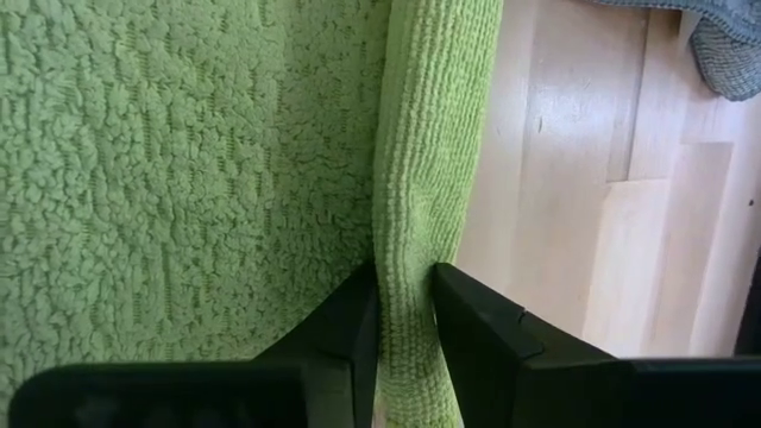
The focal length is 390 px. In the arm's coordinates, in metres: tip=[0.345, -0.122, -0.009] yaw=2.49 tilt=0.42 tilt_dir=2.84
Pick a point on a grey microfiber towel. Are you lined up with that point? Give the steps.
Grey microfiber towel: at (725, 39)
Where the gripper would land: (420, 281)
Gap right in the image: about 0.121 m
Gap up in the image: about 0.074 m
Image right, in the arm's axes = (cos(yaw), sin(yaw)) = (cos(2.49), sin(2.49)) = (-0.795, 0.606)
Image up, in the arm's axes = (-sin(yaw), cos(yaw)) = (-0.606, -0.795)
Move = gap right * image right + gap up * image up = 0.121 * (-0.795, 0.606) + 0.074 * (-0.606, -0.795) = (-0.141, 0.014) m
Target = tip + move = (0.345, -0.122) + (-0.141, 0.014) = (0.204, -0.108) m
Distance to move = sqrt((-0.141)^2 + 0.014^2) = 0.142 m
Lined up (within 0.02 m)? 0.142 >= 0.02, so no
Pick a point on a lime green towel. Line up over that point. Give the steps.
Lime green towel: at (239, 134)
Where the gripper would land: (420, 281)
Gap right in the image: about -0.045 m
Gap up in the image: about 0.040 m
Image right, in the arm's axes = (cos(yaw), sin(yaw)) = (cos(2.49), sin(2.49)) = (-0.795, 0.606)
Image up, in the arm's axes = (-sin(yaw), cos(yaw)) = (-0.606, -0.795)
Move = gap right * image right + gap up * image up = -0.045 * (-0.795, 0.606) + 0.040 * (-0.606, -0.795) = (0.012, -0.059) m
Target = tip + move = (0.345, -0.122) + (0.012, -0.059) = (0.357, -0.181) m
Distance to move = sqrt(0.012^2 + (-0.059)^2) = 0.060 m
Already lined up (within 0.02 m)? 0.060 >= 0.02, so no
